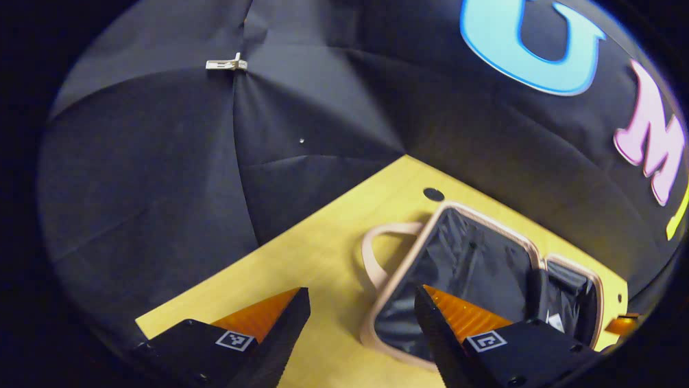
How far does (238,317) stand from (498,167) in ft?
1.659

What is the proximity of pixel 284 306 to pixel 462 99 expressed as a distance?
1.451 ft

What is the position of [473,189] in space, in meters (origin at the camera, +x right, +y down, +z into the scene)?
(0.316, -0.012, 0.473)

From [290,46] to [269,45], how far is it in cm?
5.0

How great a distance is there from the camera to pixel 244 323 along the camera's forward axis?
8.2 cm

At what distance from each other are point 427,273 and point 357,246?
0.404 feet

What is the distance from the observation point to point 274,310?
0.327ft

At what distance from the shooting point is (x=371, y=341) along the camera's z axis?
0.633 feet

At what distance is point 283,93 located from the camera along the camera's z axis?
0.447 m

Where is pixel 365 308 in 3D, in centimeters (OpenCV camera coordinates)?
(2.4, 17.4, 25.7)

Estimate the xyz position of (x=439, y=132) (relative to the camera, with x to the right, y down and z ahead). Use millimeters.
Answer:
(203, -151, 423)

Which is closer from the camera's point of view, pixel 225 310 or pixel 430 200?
pixel 225 310

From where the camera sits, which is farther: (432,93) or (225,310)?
(432,93)

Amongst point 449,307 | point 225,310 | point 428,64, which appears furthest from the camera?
point 428,64

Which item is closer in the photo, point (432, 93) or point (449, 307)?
point (449, 307)

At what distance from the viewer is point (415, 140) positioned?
0.478 metres

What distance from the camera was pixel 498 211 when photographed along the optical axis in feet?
1.380

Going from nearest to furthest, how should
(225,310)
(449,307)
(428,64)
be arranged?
1. (449,307)
2. (225,310)
3. (428,64)

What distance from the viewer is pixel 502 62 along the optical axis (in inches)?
9.07

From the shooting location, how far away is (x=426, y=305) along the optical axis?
0.104 m

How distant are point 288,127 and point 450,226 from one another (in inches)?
17.40

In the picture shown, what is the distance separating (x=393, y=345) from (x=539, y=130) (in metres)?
0.455

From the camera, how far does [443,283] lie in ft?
0.823
